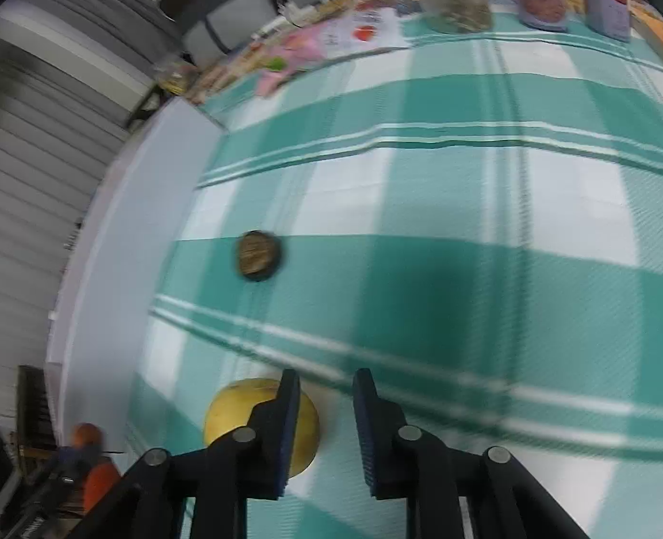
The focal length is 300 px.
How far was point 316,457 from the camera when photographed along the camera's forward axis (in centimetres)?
15.0

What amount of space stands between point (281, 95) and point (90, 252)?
0.473 metres

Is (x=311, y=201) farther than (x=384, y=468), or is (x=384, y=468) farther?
(x=311, y=201)

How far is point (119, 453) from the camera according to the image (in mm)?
260

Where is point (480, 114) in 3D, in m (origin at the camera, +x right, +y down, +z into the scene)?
(0.111, -0.120, 0.179)

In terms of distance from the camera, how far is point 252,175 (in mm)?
296

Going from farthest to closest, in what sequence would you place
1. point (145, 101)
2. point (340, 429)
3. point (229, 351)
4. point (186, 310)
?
point (145, 101), point (186, 310), point (229, 351), point (340, 429)

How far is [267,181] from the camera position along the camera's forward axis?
276 millimetres

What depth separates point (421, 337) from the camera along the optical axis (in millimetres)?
149

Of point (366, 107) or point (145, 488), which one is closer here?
point (145, 488)

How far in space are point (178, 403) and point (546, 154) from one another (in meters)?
0.362

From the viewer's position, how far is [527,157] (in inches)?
5.90

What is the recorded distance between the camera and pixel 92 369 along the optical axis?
24.1 centimetres

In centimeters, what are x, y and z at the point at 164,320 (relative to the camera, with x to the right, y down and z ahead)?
(-18.8, 5.3, 29.0)

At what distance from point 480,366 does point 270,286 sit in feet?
0.511

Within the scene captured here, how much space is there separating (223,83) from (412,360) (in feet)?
3.489

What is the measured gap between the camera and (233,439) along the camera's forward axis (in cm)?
6.8
